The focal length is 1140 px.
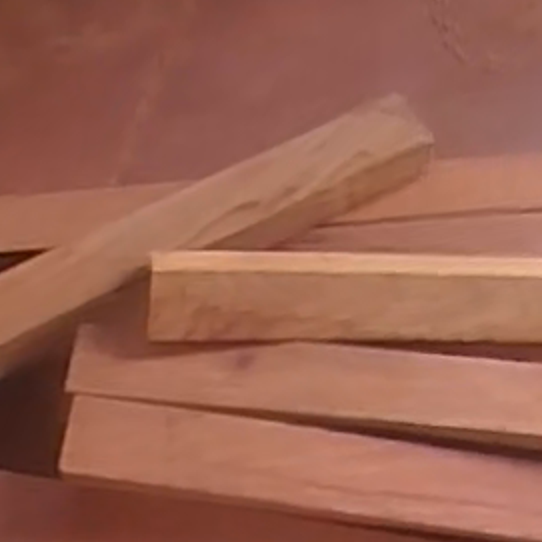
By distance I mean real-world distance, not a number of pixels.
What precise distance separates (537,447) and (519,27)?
0.928 feet

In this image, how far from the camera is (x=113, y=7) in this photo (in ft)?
2.18

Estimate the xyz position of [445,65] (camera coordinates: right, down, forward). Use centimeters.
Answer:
(10.1, -12.0, 65.1)

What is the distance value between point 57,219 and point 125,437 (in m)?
0.14

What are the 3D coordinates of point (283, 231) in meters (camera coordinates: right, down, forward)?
(0.006, -0.019, 0.543)

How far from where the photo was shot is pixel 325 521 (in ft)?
1.58

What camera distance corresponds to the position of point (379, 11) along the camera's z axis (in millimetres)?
662

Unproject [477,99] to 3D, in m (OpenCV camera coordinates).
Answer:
(0.119, -0.099, 0.644)

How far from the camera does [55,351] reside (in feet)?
1.73

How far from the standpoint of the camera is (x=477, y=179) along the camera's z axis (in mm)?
576

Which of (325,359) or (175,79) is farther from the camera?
(175,79)

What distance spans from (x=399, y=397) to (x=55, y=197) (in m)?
0.20

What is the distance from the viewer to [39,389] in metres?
0.54

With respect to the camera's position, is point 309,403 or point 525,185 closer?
point 309,403

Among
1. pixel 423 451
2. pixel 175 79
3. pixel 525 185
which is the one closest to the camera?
pixel 423 451

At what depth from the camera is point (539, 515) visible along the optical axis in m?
0.48

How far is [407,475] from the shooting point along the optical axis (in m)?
0.48

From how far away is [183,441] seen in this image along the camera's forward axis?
18.95 inches

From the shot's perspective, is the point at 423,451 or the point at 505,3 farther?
the point at 505,3

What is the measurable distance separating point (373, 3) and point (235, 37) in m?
0.09

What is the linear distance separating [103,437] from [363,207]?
170mm

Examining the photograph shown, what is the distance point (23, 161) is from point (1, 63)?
0.07m

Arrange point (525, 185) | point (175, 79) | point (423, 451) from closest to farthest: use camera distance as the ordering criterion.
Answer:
point (423, 451), point (525, 185), point (175, 79)
